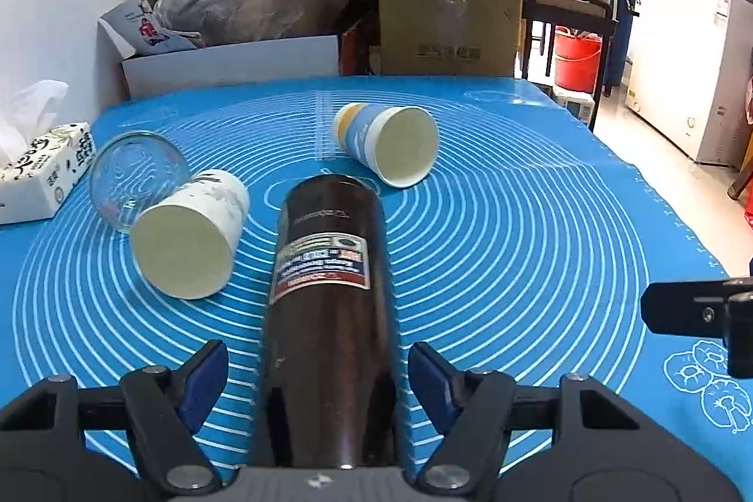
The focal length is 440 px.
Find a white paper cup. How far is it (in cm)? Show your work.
Pixel: (183, 241)
Edges: (168, 196), (228, 280)
Span in the image = √((228 − 168)² + (280 − 196)²) = 103 px
Actual span ≈ 6.2 cm
Depth = focal length × actual span / span in the image = 440 × 6.2 / 103 = 26.5 cm
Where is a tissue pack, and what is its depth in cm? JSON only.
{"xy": [27, 188], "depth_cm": 34.6}
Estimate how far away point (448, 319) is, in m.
0.250
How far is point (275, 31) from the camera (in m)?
0.621
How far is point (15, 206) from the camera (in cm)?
35.4
